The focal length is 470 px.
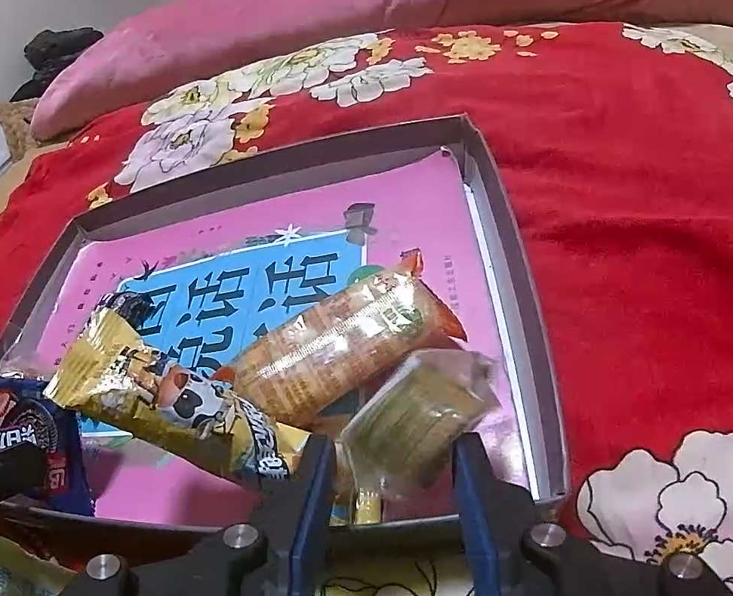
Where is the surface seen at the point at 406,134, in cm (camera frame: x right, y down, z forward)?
(2.3, -10.0, 27.2)

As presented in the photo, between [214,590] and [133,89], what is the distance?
0.73 metres

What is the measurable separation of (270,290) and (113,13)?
9.774ft

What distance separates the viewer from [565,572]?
62 mm

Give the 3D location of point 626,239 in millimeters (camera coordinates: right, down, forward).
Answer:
(122, -29, 193)

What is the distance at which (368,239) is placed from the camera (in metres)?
0.24

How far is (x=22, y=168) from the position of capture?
0.66m

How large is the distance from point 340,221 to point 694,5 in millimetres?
747

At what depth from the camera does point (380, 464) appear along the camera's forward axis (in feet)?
0.42

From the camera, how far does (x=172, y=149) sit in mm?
403

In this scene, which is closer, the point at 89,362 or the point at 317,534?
the point at 317,534

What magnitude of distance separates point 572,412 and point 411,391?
0.07 m

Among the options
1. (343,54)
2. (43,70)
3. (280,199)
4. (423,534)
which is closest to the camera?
(423,534)

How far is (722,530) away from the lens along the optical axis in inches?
3.81

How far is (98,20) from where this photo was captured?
2011 mm

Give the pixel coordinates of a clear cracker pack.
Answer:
[419, 412]

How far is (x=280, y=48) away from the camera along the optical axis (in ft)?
1.77

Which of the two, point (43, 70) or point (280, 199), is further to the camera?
point (43, 70)
